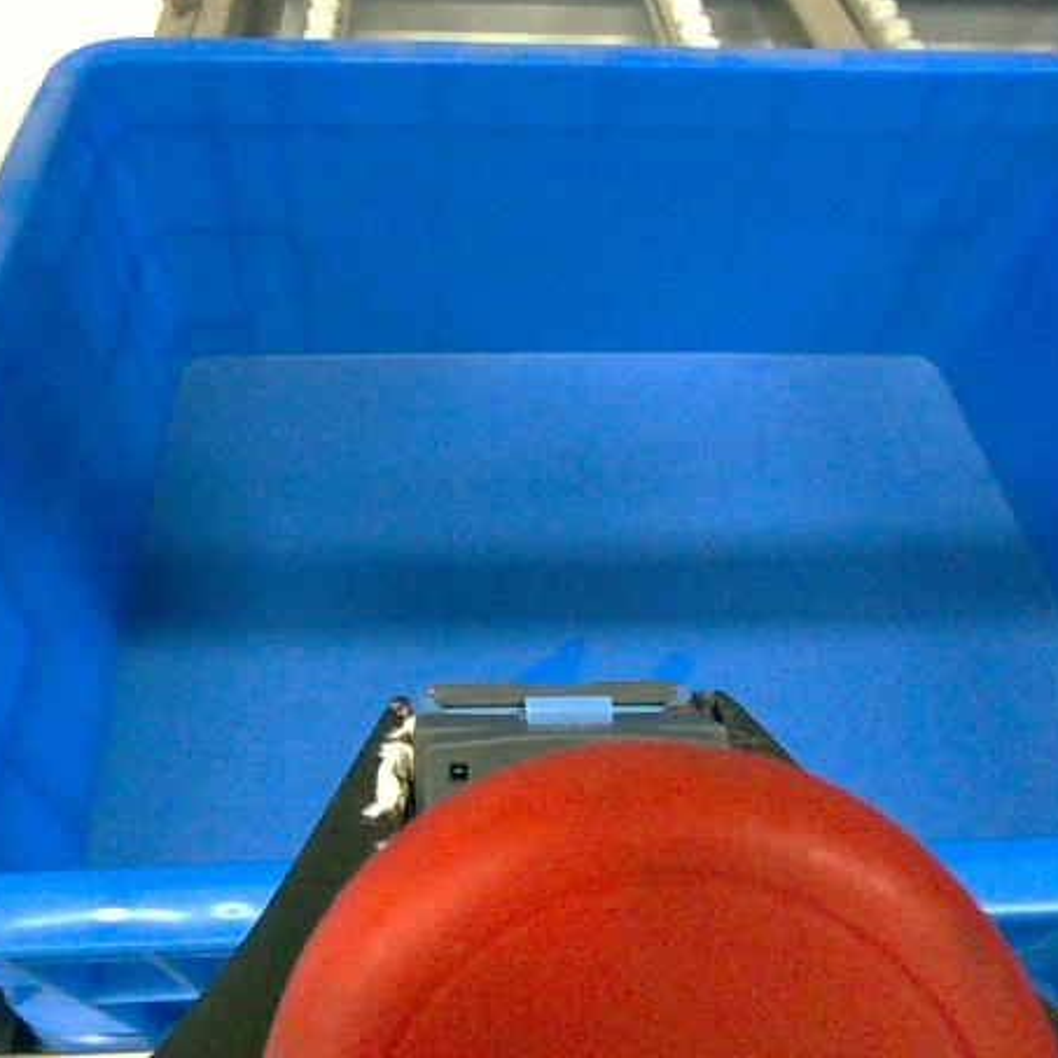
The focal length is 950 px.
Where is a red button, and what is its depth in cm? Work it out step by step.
Pixel: (662, 907)
Endpoints: (335, 899), (975, 899)
Size in the image = 975 - 335 = 640 px
Real size ≈ 4.6 cm
Depth = focal length * real size / size in the image = 950 * 4.6 / 640 = 6.8 cm
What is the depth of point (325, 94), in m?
0.356
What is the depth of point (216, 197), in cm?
38.6
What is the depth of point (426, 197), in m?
0.393
